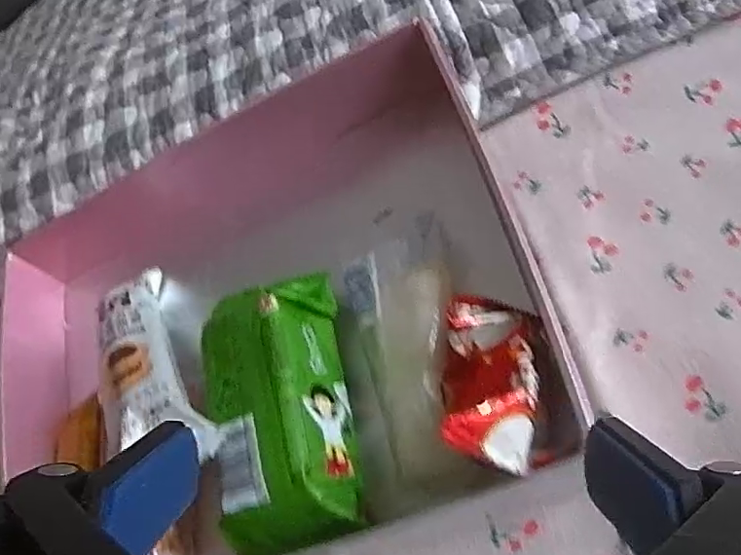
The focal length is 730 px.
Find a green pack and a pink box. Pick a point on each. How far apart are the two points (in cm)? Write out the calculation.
Green pack: at (270, 345), depth ≈ 26.1 cm
Pink box: at (291, 186), depth ≈ 34.7 cm
Offset in the image plane ≈ 6.6 cm
Depth offset = 34.7 - 26.1 = 8.6 cm
Straight-line distance = sqrt(offset in the image plane^2 + depth offset^2) = sqrt(6.6^2 + 8.6^2) = 10.8 cm
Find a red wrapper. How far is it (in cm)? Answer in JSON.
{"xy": [491, 366], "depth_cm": 23.2}
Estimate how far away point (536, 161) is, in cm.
33.6
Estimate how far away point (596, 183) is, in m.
0.318
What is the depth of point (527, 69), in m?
0.334
